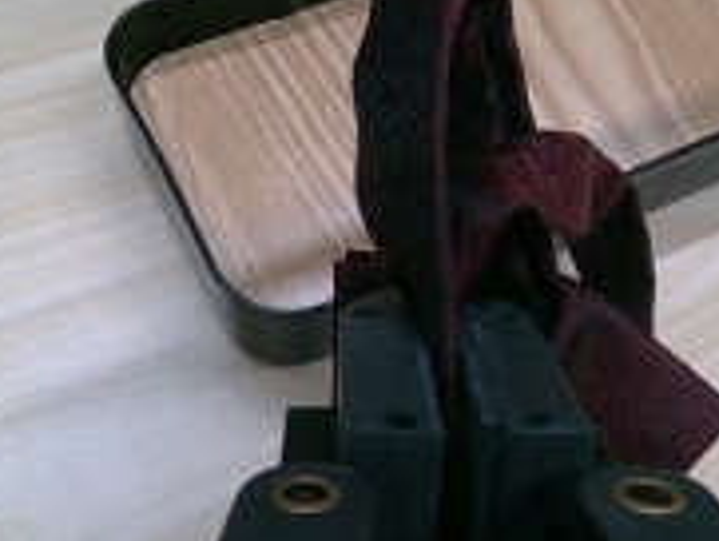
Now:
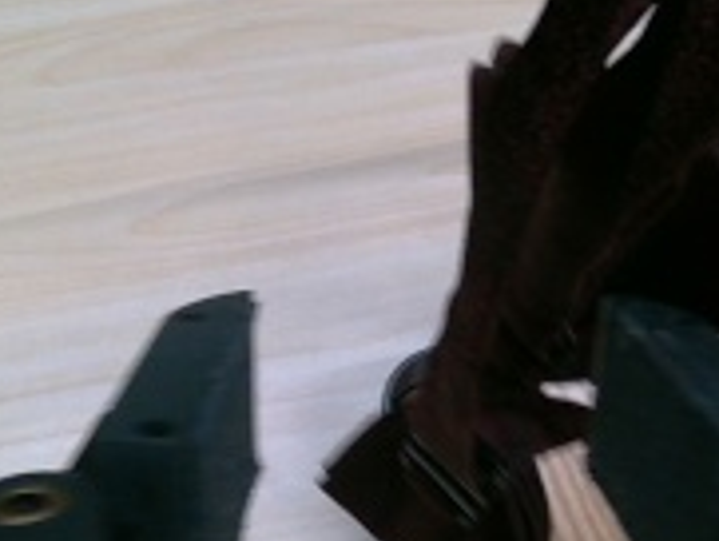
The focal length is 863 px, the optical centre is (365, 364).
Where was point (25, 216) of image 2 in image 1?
out of view
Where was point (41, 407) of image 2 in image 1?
out of view
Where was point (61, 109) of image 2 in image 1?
out of view
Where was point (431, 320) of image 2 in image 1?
hidden
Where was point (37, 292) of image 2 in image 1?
out of view
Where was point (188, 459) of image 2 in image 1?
on the gripper
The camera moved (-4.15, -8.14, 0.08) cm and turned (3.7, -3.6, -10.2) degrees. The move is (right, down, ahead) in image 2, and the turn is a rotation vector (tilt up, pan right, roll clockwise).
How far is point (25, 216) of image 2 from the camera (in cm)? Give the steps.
Match in image 1: out of view, so can't triangulate
Depth by eye ≈ 26.5 cm
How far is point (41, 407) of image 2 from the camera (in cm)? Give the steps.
Match in image 1: out of view, so can't triangulate
Depth by eye ≈ 23.9 cm
